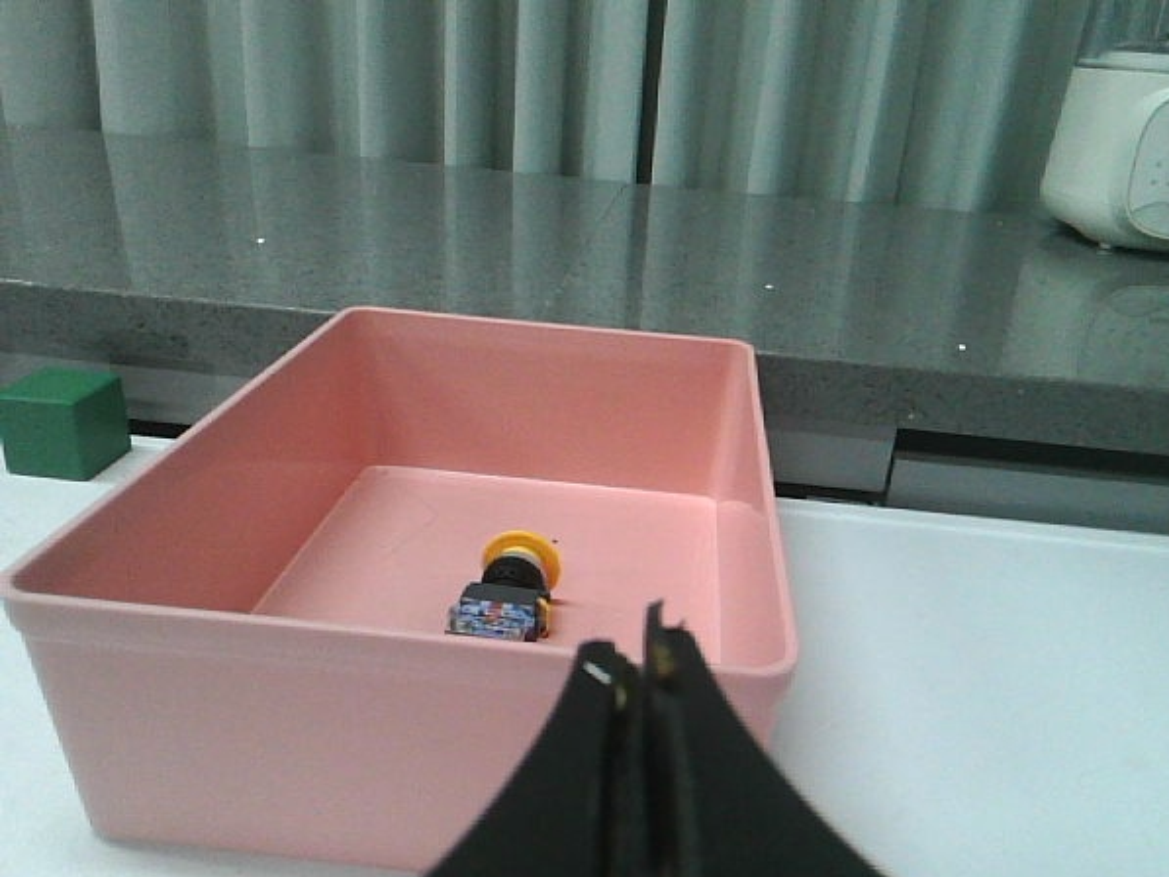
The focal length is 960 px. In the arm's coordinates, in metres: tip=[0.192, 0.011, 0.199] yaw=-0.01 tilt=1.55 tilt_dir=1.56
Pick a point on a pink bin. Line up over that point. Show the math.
Pink bin: pixel (373, 756)
Going straight down, the gripper lands: below the picture
Offset right in the picture ≈ -0.075 m
Offset up in the picture ≈ 0.147 m
Picture right, in the arm's axes = (cos(yaw), sin(yaw)) = (cos(-0.01), sin(-0.01)) = (1.000, -0.010)
Picture up, in the arm's axes = (-sin(yaw), cos(yaw)) = (0.010, 1.000)
Move = offset right · picture right + offset up · picture up = -0.075 · (1.000, -0.010) + 0.147 · (0.010, 1.000) = (-0.074, 0.148) m
New position = tip + move = (0.192, 0.011) + (-0.074, 0.148) = (0.118, 0.159) m
Distance to move = √((-0.074)² + 0.148²) = 0.165 m
Lined up before moving (within 0.02 m)? 0.165 ≥ 0.02, so no
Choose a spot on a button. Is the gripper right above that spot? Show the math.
Button: pixel (510, 588)
Going straight down, the gripper lands: below the picture
Offset right in the picture ≈ -0.049 m
Offset up in the picture ≈ 0.278 m
Picture right, in the arm's axes = (cos(yaw), sin(yaw)) = (cos(-0.01), sin(-0.01)) = (1.000, -0.010)
Picture up, in the arm's axes = (-sin(yaw), cos(yaw)) = (0.010, 1.000)
Move = offset right · picture right + offset up · picture up = -0.049 · (1.000, -0.010) + 0.278 · (0.010, 1.000) = (-0.046, 0.278) m
New position = tip + move = (0.192, 0.011) + (-0.046, 0.278) = (0.146, 0.289) m
Distance to move = √((-0.046)² + 0.278²) = 0.282 m
Lined up (within 0.02 m)? 0.282 ≥ 0.02, so no
